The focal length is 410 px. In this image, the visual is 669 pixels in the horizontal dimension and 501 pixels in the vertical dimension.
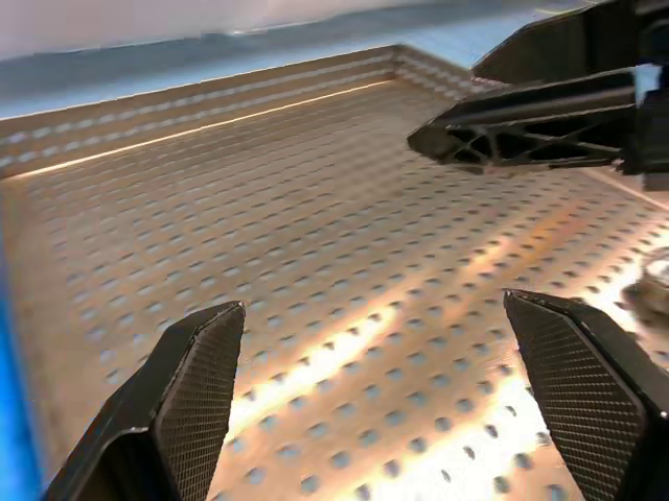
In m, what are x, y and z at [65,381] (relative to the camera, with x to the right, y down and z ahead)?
(-0.126, 0.061, 0.192)

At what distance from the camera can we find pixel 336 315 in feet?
0.76

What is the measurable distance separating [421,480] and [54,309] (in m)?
0.20

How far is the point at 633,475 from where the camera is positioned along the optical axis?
61 mm

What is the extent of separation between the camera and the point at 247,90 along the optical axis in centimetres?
38.8

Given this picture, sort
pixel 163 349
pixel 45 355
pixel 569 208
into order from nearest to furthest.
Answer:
pixel 163 349, pixel 45 355, pixel 569 208

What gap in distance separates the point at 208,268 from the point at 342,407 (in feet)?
0.39

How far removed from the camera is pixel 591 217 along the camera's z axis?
1.053ft

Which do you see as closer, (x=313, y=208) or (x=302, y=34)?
(x=313, y=208)

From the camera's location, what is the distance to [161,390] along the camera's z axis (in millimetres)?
65

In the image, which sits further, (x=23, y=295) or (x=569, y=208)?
(x=569, y=208)

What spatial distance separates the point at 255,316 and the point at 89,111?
0.755 feet

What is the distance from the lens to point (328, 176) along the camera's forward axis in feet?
1.10

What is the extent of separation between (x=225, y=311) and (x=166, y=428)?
35mm

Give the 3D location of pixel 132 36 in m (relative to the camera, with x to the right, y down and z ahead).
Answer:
(-0.241, -0.259, 0.487)

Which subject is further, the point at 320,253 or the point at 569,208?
the point at 569,208

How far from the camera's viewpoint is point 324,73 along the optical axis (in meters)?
0.42

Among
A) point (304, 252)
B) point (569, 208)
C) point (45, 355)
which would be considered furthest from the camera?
point (569, 208)

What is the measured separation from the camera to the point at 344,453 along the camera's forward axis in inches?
7.03

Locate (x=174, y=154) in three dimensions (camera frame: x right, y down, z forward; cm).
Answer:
(-13.3, -8.2, 34.3)

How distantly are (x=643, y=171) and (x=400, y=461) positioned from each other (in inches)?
5.71

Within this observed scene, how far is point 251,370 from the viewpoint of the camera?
20.5cm

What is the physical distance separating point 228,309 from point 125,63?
470 mm
